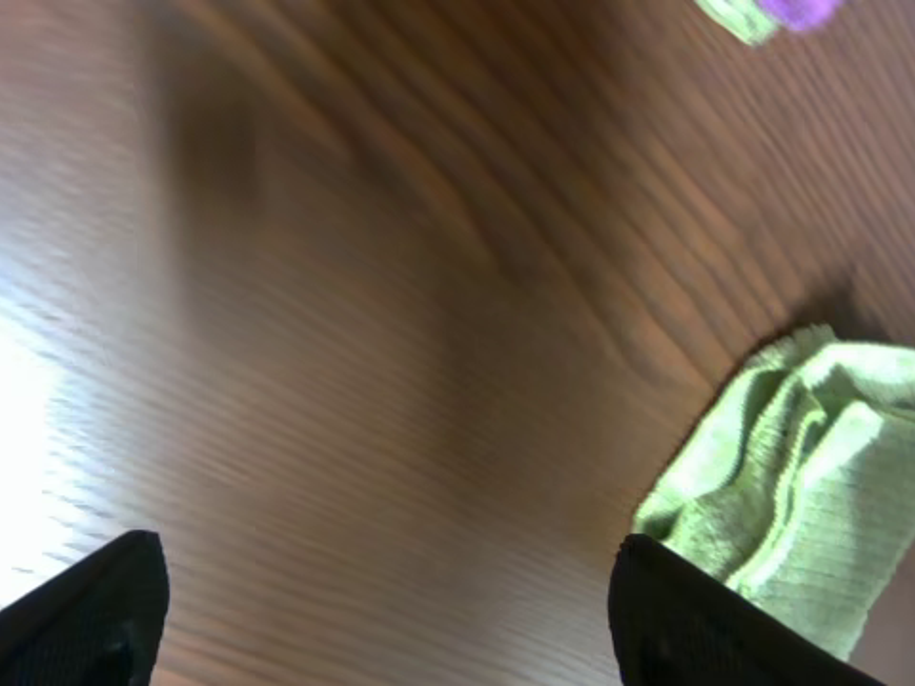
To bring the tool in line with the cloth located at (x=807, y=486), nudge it right.
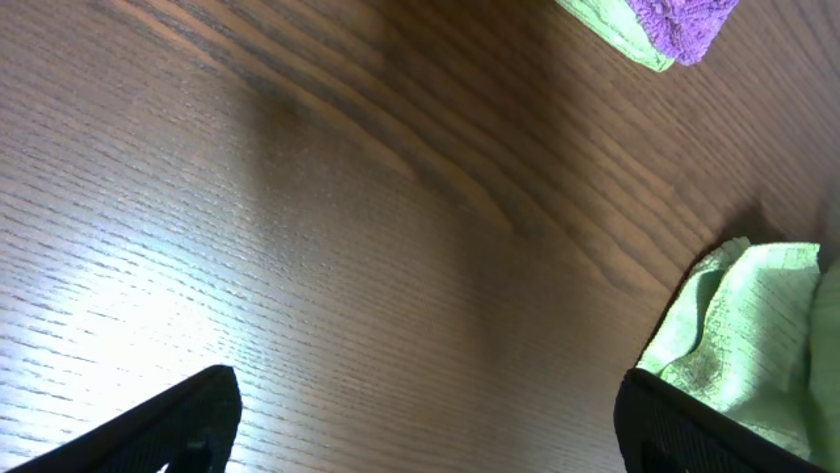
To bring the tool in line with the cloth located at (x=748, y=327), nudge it right.
